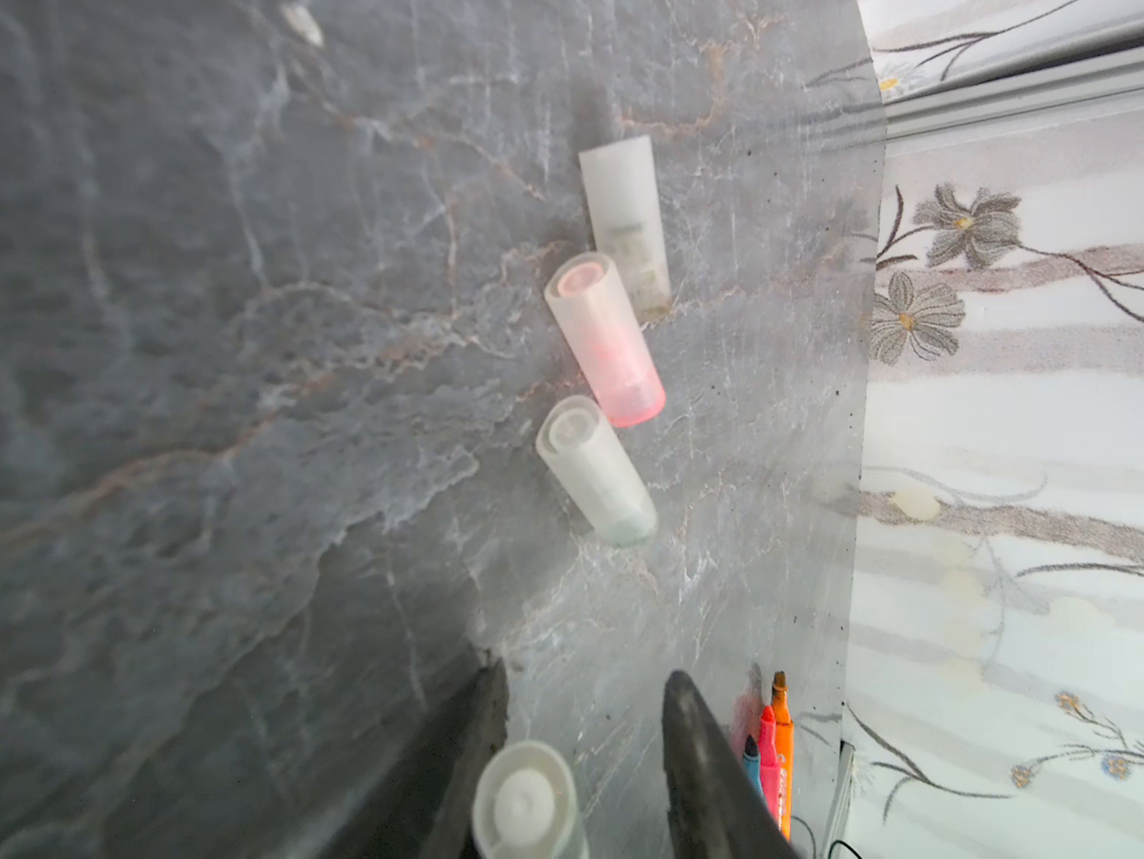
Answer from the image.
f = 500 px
The longest side of the pink cap @ (x=588, y=299) is approximately 0.037 metres.
For the pink cap @ (x=588, y=299), the width is 0.014 metres.
The photo places the orange highlighter @ (x=777, y=685) at a depth of 0.271 metres.
